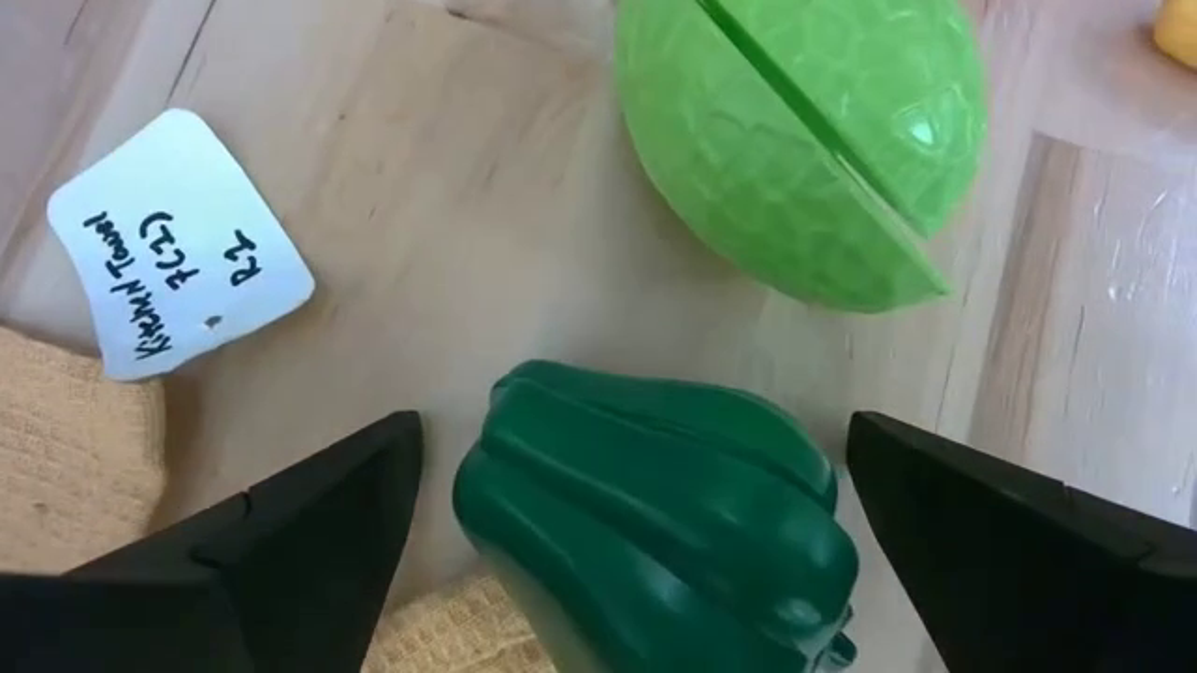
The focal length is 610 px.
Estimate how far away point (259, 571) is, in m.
0.06
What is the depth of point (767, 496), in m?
0.07
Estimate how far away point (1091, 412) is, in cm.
11.4
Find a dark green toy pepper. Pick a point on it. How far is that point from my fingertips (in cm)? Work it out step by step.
Where the fingertips would meet: pixel (653, 438), depth: about 10.9 cm
Dark green toy pepper: pixel (653, 515), depth: about 7.5 cm
Forward = object depth - fingertip depth = 7.5 - 10.9 = -3.4 cm
Right of the fingertips: about -0.3 cm
Down from the fingertips: about 0.4 cm
Distance = sqrt(forward^2 + right^2 + down^2) = sqrt((-3.4)^2 + (-0.3)^2 + 0.4^2) = 3.4 cm
